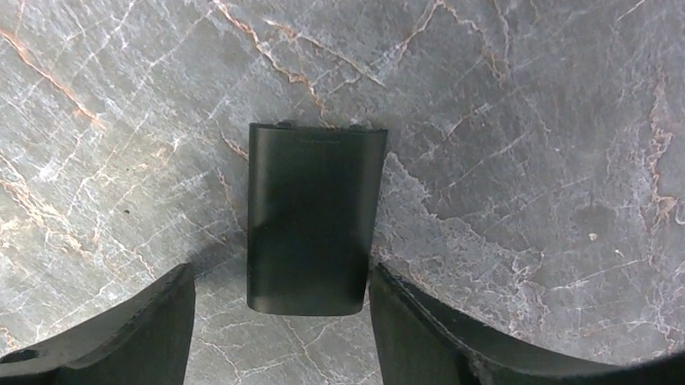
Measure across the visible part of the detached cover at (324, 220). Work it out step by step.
Real size ≈ 3.9 cm
Opposite edges: (247, 217), (374, 222)
Size in pixels = sqrt((374 - 247)^2 + (222 - 217)^2) = 127 px
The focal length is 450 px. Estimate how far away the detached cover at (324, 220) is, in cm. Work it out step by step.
Depth = focal length * real size / size in pixels = 450 * 3.9 / 127 = 13.8 cm
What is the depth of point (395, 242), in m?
0.147
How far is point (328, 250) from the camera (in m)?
0.138
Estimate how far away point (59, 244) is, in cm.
14.7
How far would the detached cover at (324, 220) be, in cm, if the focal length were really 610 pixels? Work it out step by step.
Depth = focal length * real size / size in pixels = 610 * 3.9 / 127 = 18.7 cm
